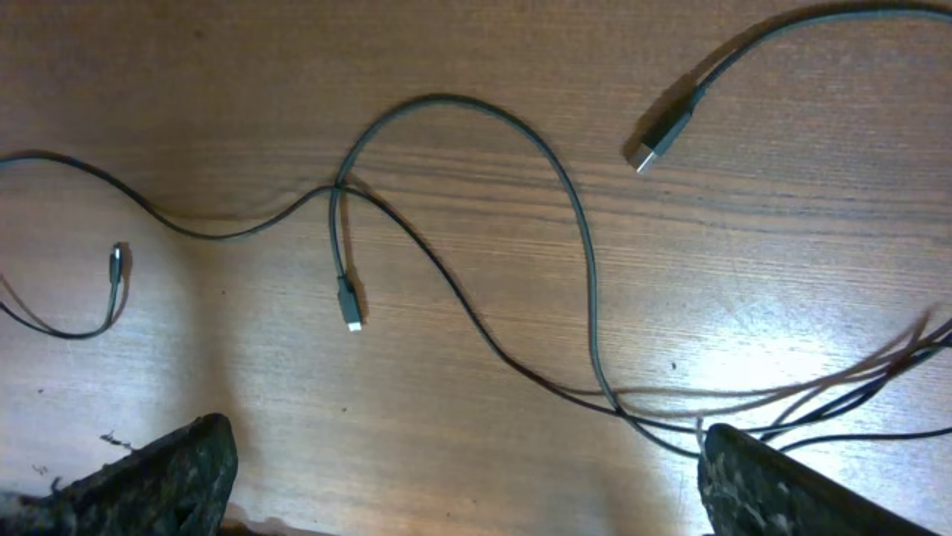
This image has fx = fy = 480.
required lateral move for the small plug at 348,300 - Left.
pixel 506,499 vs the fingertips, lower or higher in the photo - Lower.
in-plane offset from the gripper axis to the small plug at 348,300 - Left 8.4 centimeters and down 8.3 centimeters.
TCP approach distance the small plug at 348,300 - 21.3 centimeters.
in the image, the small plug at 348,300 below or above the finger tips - Above.
